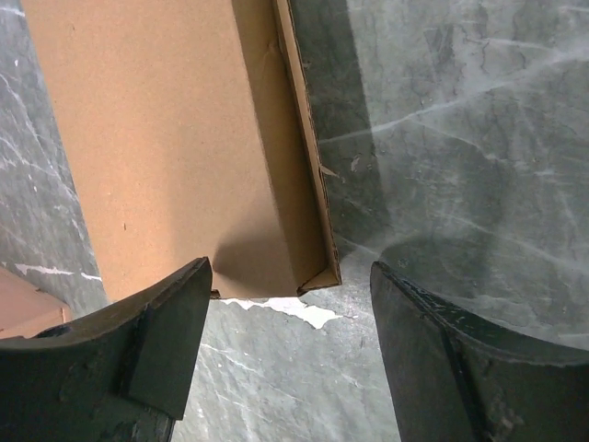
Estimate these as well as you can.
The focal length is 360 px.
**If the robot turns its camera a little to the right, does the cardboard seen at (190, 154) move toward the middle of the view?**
No

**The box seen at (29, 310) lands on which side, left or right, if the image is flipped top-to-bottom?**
Left

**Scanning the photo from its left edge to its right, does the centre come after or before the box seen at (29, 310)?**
After

